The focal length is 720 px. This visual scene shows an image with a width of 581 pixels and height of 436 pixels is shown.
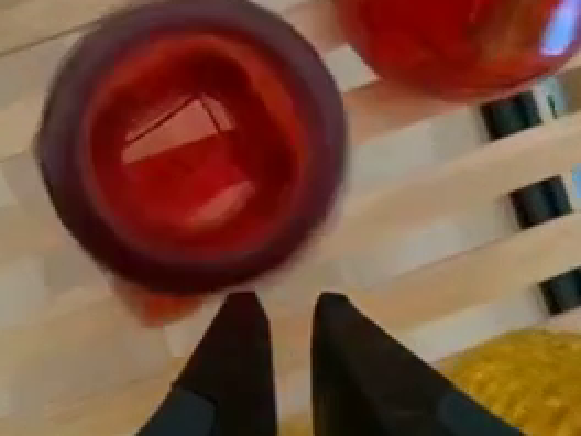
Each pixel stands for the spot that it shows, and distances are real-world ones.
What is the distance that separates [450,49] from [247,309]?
3.78 inches

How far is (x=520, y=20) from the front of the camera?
16.2 centimetres

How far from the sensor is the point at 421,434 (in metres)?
0.070

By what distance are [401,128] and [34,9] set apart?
4.19 inches

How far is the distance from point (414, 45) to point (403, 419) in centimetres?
12.2

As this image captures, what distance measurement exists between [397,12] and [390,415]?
0.122 metres

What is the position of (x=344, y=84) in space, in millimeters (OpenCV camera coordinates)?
(15, -38, 206)

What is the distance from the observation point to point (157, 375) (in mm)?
193

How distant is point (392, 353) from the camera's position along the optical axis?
8.9 centimetres

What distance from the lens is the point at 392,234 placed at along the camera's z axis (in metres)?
0.204

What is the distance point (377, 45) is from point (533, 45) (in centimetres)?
3.7

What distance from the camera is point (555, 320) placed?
21.4 centimetres

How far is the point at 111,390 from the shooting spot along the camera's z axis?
19.0cm

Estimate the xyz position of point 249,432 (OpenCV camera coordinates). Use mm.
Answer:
(-4, 21, 69)

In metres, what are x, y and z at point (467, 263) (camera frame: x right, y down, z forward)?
(0.050, 0.013, 0.209)

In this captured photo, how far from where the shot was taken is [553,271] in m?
0.213

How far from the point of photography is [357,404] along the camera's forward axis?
0.266 ft
